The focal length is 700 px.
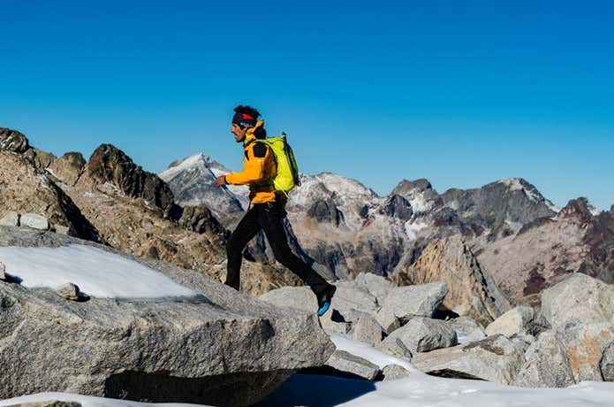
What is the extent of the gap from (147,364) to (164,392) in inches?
28.6

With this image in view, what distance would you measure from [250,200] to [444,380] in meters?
4.75

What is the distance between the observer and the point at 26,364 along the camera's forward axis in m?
7.76

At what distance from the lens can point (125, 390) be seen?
851cm

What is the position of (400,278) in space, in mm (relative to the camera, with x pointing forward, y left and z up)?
(31328, -4197, -3346)

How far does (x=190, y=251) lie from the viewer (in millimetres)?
58125

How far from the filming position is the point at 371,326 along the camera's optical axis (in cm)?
1631

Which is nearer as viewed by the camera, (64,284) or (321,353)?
(64,284)

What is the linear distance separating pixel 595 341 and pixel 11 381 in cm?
997

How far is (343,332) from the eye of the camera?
17922 millimetres

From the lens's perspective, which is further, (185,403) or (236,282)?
(236,282)

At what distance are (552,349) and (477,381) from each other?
1.72m

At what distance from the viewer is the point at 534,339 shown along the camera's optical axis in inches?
618

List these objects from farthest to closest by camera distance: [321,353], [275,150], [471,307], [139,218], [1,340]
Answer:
[139,218]
[471,307]
[275,150]
[321,353]
[1,340]

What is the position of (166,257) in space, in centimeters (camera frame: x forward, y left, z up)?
(5522, 1110, -429)

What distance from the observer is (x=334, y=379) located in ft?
39.5

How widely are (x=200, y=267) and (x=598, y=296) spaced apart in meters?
40.1

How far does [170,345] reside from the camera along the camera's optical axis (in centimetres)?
855

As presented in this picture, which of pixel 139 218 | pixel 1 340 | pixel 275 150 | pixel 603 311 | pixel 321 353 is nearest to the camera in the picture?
pixel 1 340

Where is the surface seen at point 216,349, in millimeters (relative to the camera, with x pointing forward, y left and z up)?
(9078, 1182, -1887)

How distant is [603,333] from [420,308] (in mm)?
6883

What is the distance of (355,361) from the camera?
496 inches

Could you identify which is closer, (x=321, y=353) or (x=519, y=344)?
(x=321, y=353)
